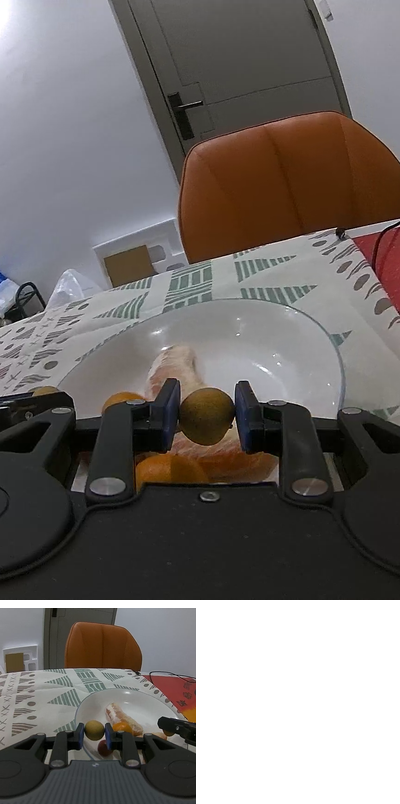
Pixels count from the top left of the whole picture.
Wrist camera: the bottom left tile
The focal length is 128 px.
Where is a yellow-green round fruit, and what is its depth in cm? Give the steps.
Location: (94, 730)
Edge pixels: (94, 720), (94, 741)
Size in pixels = 741 − 720 = 21 px
True size ≈ 2.4 cm
Distance = focal length × true size / size in pixels = 128 × 2.4 / 21 = 14.6 cm
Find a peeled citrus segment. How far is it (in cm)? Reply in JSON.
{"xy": [119, 713], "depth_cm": 23.3}
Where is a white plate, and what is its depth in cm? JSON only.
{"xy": [130, 697], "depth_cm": 27.3}
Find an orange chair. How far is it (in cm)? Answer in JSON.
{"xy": [103, 646], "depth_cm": 68.4}
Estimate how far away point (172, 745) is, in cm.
7.1
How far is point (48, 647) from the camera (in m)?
1.388
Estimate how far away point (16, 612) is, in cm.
100.2
